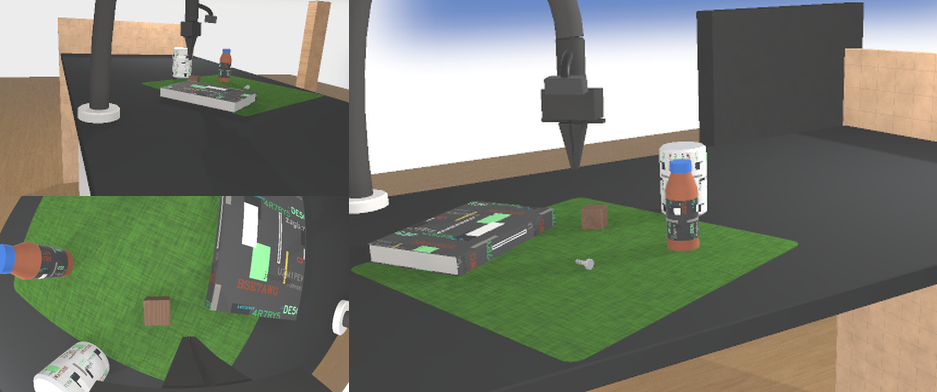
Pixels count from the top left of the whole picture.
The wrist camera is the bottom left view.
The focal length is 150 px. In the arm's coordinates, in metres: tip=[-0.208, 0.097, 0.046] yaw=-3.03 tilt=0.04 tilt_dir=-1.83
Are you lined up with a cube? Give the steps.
Cube: pixel (157, 311)
Where the gripper would land: (180, 313)
Offset right in the image ~ -0.030 m
Offset up in the image ~ 0.011 m
Image right, in the arm's axes = (cos(yaw), sin(yaw)) = (cos(-3.03), sin(-3.03)) = (-0.994, -0.111)
Image up, in the arm's axes = (-sin(yaw), cos(yaw)) = (0.111, -0.994)
Move = offset right * image right + offset up * image up = -0.030 * (-0.994, -0.111) + 0.011 * (0.111, -0.994) = (0.031, -0.008) m
New position = tip + move = (-0.208, 0.097) + (0.031, -0.008) = (-0.177, 0.089) m
Length of the move = sqrt(0.031**2 + (-0.008)**2) = 0.032 m
Lined up (within 0.02 m)? 0.032 >= 0.02, so no
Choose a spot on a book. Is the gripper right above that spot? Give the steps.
Book: pixel (258, 247)
Where the gripper would land: (180, 313)
Offset right in the image ~ 0.102 m
Offset up in the image ~ 0.094 m
Image right, in the arm's axes = (cos(yaw), sin(yaw)) = (cos(-3.03), sin(-3.03)) = (-0.994, -0.111)
Image up, in the arm's axes = (-sin(yaw), cos(yaw)) = (0.111, -0.994)
Move = offset right * image right + offset up * image up = 0.102 * (-0.994, -0.111) + 0.094 * (0.111, -0.994) = (-0.091, -0.105) m
New position = tip + move = (-0.208, 0.097) + (-0.091, -0.105) = (-0.299, -0.008) m
Length of the move = sqrt((-0.091)**2 + (-0.105)**2) = 0.139 m
Lined up (within 0.02 m)? 0.139 >= 0.02, so no
